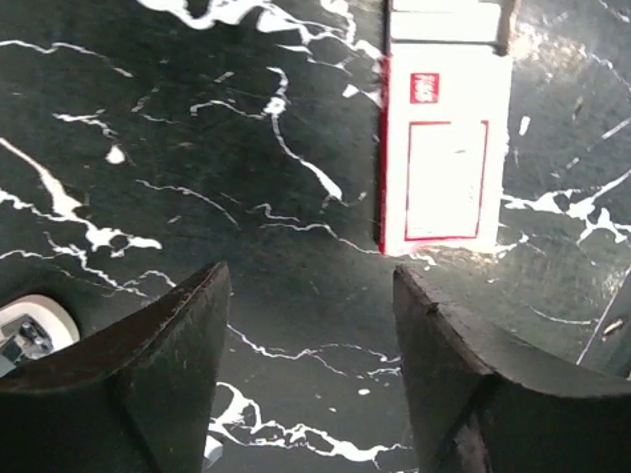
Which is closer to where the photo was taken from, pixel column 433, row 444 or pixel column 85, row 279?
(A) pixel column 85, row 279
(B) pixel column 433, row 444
B
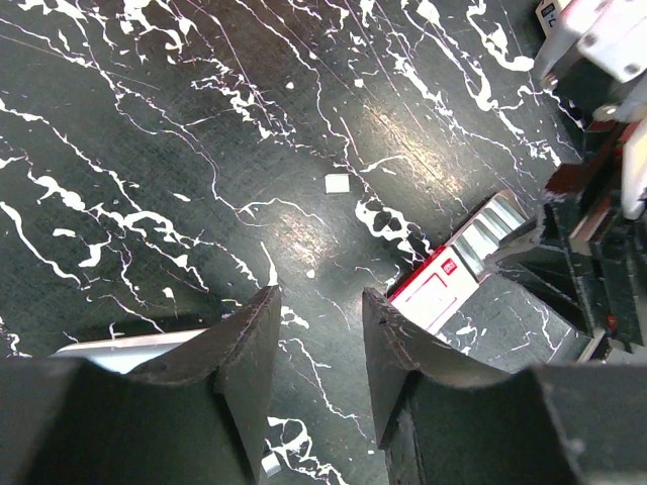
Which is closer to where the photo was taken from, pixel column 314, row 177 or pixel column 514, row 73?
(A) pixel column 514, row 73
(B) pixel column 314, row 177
B
